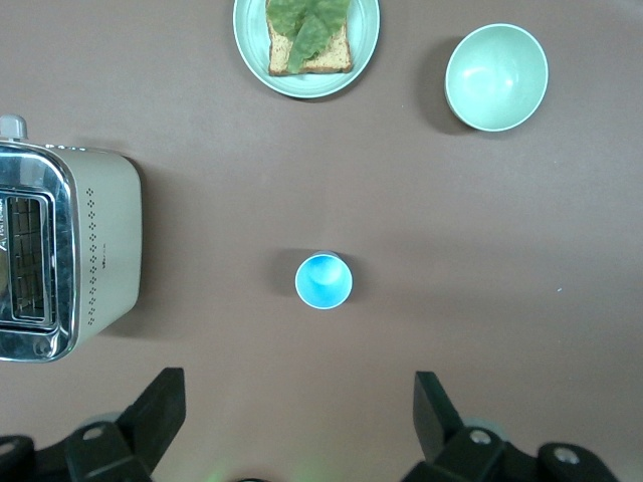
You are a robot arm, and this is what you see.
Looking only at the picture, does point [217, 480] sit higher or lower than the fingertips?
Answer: Point [217, 480] is lower in the picture.
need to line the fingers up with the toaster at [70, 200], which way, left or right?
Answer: Going by the photo, left.
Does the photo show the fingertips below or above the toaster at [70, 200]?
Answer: In the photo, the fingertips are below the toaster at [70, 200].
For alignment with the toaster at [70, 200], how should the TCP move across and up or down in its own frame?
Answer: Shift 10.5 inches left and 3.5 inches up.
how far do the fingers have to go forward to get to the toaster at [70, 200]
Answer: About 10.4 inches along the axis.
